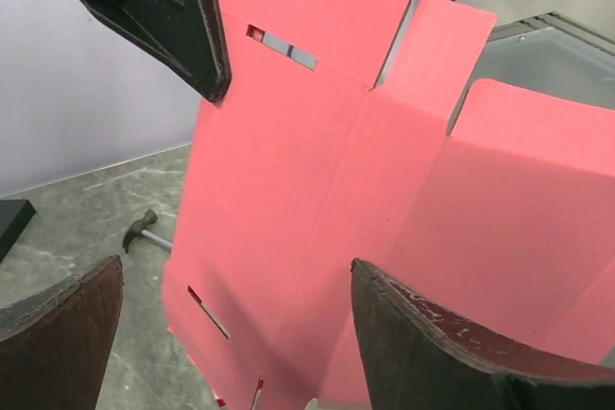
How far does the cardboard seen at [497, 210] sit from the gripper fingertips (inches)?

3.2 in

